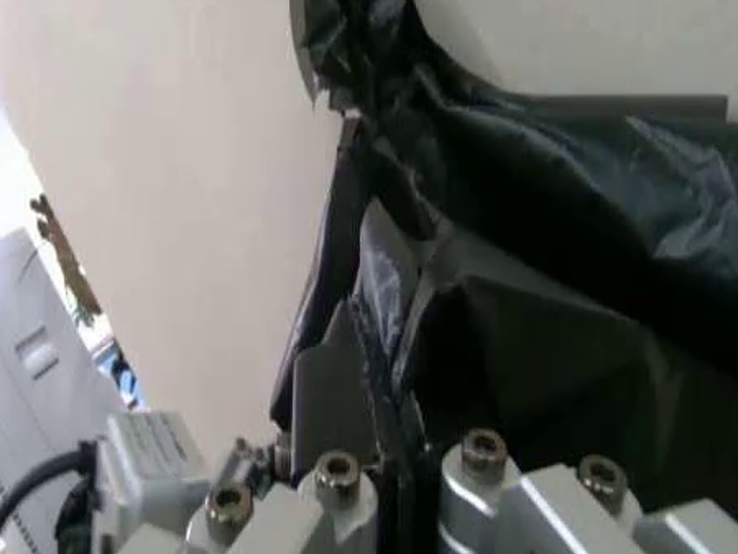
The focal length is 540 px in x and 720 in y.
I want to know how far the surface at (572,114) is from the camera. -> 23.1 cm, roughly.
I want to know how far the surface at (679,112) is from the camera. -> 23.0 cm, roughly.
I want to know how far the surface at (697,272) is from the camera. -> 19.8 cm, roughly.
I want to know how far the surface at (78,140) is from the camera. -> 55.4 cm, roughly.
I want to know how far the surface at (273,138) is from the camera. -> 37.9 cm, roughly.
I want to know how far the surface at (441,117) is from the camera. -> 25.9 cm, roughly.
